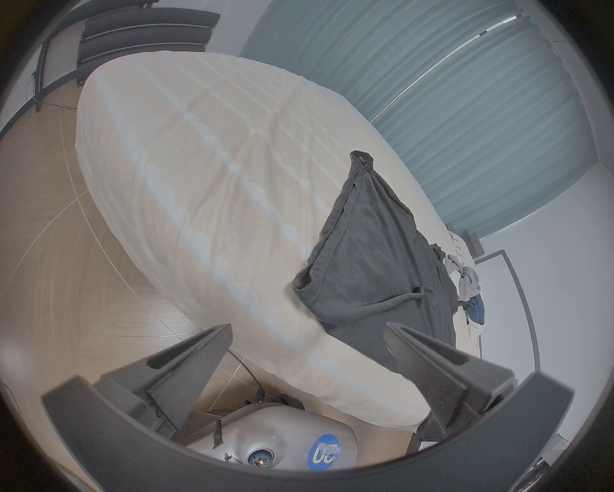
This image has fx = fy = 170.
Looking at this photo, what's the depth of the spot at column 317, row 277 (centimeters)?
14.9 cm
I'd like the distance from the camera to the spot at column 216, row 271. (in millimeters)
118 mm
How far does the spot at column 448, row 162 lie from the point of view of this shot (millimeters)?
1076 mm
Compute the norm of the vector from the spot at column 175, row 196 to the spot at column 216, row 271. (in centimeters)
7.2 cm
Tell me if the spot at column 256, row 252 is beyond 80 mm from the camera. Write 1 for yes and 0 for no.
1
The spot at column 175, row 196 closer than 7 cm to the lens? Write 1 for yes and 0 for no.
0
